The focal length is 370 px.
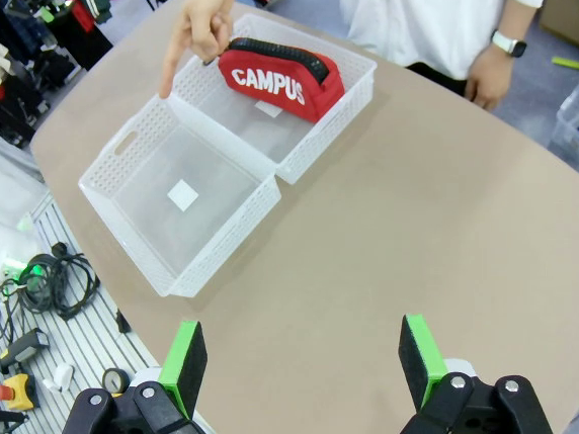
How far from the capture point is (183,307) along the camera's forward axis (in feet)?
1.634

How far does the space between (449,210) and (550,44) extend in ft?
6.315

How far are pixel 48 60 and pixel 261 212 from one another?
3.480 m

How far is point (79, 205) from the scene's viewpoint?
2.088ft

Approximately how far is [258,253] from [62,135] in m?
0.610

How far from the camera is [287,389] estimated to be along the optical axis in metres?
0.420

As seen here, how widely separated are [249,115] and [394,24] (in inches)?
12.32

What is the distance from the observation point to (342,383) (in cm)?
40.6

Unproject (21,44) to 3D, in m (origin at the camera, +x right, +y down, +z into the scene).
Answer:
(-1.333, -0.863, 1.334)

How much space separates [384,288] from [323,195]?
0.505ft

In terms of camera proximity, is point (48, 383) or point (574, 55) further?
point (574, 55)

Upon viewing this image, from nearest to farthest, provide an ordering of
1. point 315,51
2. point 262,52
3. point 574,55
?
1. point 262,52
2. point 315,51
3. point 574,55

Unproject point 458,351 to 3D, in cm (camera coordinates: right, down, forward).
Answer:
(19.9, 15.9, 38.4)

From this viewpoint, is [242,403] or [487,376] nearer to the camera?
[487,376]

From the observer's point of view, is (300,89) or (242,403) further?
(300,89)

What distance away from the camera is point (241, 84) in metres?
0.595

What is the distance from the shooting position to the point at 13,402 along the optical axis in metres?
0.594

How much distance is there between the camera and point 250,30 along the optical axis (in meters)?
0.625

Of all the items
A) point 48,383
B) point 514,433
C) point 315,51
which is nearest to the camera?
point 514,433

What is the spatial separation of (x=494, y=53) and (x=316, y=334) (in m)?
0.534

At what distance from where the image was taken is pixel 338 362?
0.417 m

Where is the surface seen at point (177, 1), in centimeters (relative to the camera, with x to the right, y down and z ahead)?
(-30.3, -58.0, 84.3)

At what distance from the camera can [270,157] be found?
1.813 ft
